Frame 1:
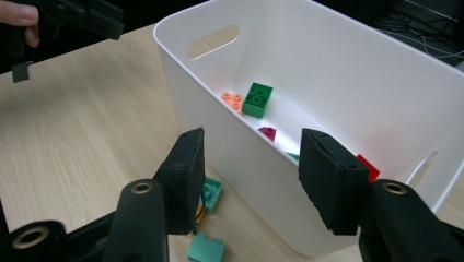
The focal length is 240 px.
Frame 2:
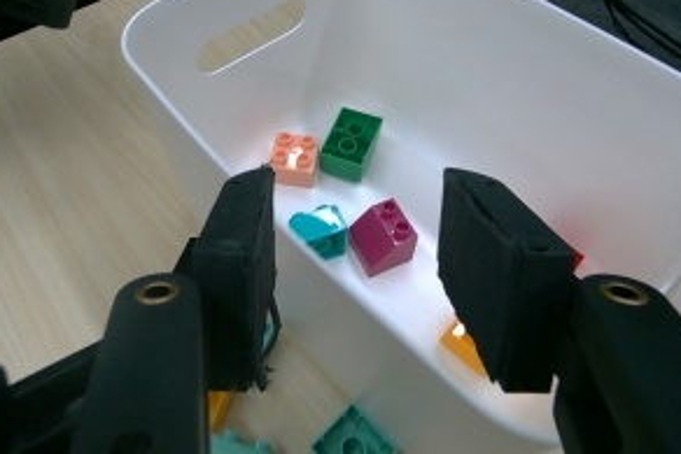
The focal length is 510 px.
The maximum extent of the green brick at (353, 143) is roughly 52 millimeters.
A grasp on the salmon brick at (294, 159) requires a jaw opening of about 30 millimeters.
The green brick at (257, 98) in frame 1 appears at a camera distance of 341 millimeters.
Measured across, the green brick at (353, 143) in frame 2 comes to 32 millimeters.
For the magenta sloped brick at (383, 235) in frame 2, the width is 38 millimeters.
